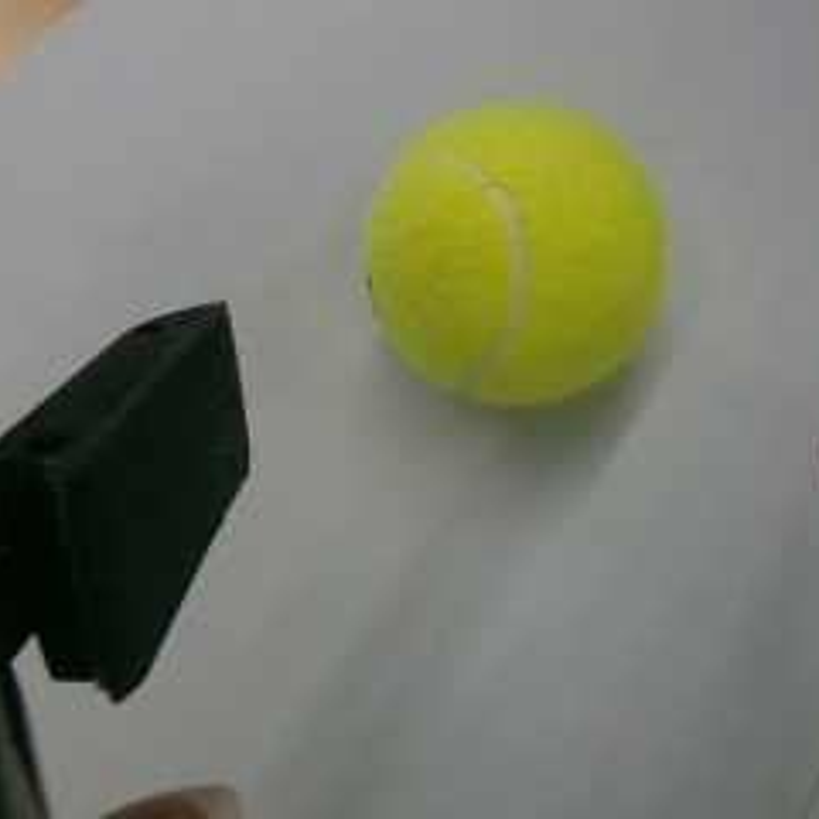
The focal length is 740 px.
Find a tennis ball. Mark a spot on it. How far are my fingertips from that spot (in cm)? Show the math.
Where the fingertips would meet: at (527, 377), depth ≈ 10.8 cm
Tennis ball: at (513, 226), depth ≈ 13.8 cm
Ahead = object depth − fingertip depth = 13.8 − 10.8 = 3.0 cm
Right of the fingertips ≈ -0.1 cm
Down from the fingertips ≈ -2.9 cm
Distance = √(ahead² + right² + down²) = √(3.0² + (-0.1)² + (-2.9)²) = 4.2 cm
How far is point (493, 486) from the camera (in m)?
0.180
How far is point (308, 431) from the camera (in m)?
0.184
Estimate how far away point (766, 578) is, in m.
0.173
